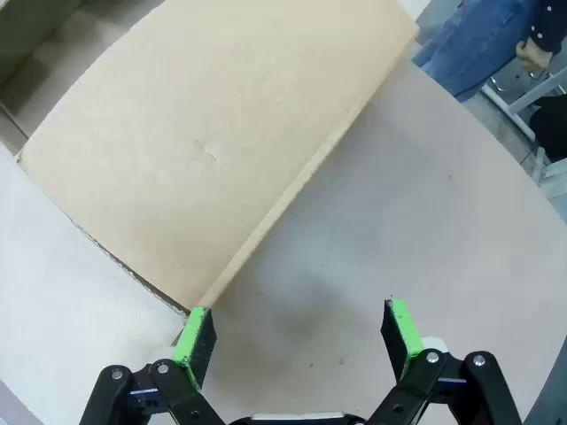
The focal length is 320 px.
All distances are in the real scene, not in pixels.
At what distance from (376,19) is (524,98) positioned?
161.2 centimetres

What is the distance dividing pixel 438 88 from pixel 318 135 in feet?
0.80

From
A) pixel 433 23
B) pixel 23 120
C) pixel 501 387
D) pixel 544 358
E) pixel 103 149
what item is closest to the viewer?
pixel 501 387

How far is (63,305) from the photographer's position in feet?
0.47

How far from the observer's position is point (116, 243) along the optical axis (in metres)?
0.13

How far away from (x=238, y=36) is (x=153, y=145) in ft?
0.23

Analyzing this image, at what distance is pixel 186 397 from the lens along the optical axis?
81mm

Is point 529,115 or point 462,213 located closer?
point 462,213

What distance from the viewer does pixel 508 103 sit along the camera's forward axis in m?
1.36

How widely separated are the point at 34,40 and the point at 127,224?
31.8 centimetres

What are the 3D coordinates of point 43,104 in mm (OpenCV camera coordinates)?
(-246, -119, 248)

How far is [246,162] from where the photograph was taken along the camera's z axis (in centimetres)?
15.0

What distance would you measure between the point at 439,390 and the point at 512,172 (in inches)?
13.18

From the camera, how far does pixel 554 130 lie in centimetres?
119.4

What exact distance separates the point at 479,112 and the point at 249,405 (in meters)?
1.61

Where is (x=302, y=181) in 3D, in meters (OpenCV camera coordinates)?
(0.009, -0.020, 0.161)

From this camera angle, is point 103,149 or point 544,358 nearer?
point 103,149

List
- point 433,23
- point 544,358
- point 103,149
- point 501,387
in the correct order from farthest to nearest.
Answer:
point 433,23, point 544,358, point 103,149, point 501,387

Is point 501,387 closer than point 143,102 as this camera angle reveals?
Yes

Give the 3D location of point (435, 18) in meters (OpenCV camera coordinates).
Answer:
(0.783, -1.049, 1.301)

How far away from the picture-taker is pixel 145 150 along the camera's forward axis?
0.439 ft

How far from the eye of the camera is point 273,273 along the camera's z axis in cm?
25.8

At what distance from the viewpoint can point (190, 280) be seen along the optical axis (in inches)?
5.64
